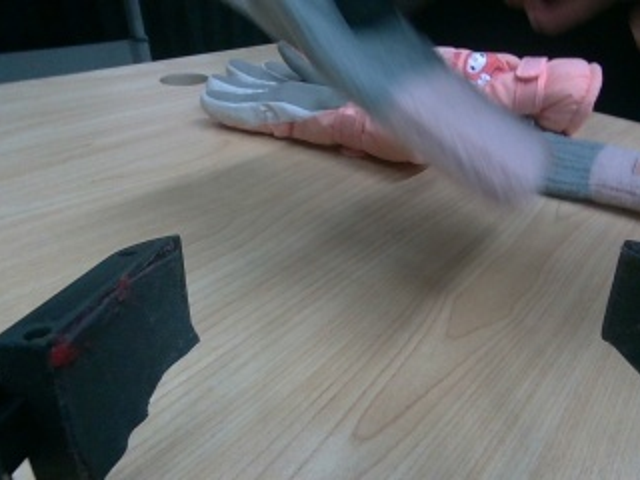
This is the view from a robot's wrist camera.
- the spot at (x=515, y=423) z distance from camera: 14.0 centimetres
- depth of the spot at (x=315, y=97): 31.9 centimetres
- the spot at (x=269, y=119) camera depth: 32.3 centimetres
